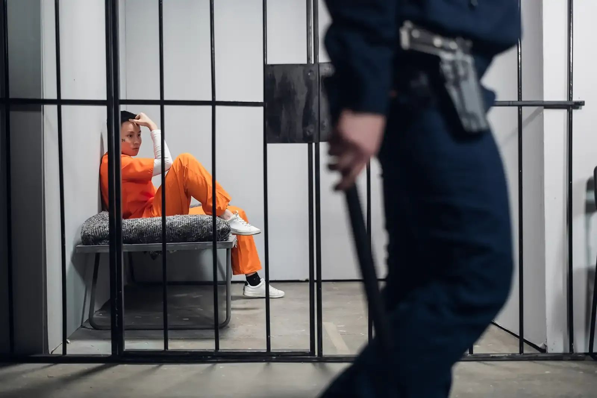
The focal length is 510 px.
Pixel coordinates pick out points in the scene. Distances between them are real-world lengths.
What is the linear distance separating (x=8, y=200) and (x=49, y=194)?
173 mm

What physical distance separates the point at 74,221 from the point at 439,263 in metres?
2.25

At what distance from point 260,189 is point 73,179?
4.82 ft

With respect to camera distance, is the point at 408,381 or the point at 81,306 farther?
the point at 81,306

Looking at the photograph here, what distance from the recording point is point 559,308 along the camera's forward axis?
2.05 metres

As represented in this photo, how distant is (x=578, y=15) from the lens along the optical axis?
2010 millimetres

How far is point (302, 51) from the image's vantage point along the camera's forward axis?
12.2ft

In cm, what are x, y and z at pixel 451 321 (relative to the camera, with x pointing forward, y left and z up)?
(70, -21, -17)

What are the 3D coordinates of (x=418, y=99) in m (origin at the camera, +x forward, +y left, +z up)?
(0.74, -0.18, 0.14)

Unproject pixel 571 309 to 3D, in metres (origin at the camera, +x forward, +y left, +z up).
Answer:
(2.01, -1.08, -0.43)

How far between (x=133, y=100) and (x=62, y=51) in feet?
2.30

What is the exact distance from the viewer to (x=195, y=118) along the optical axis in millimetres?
3660

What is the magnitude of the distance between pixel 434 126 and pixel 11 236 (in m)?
1.84

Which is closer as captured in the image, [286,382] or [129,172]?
[286,382]

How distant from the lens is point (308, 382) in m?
1.78

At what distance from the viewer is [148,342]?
2.29 metres

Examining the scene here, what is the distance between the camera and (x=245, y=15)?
3.70 m

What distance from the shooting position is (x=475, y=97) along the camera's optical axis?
2.45 feet

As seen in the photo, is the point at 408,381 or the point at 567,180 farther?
the point at 567,180

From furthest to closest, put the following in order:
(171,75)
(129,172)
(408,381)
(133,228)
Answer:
(171,75), (129,172), (133,228), (408,381)

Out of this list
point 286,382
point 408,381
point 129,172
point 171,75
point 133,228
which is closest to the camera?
point 408,381

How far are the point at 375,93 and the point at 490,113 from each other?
206cm

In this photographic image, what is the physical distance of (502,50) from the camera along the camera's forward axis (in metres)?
0.79
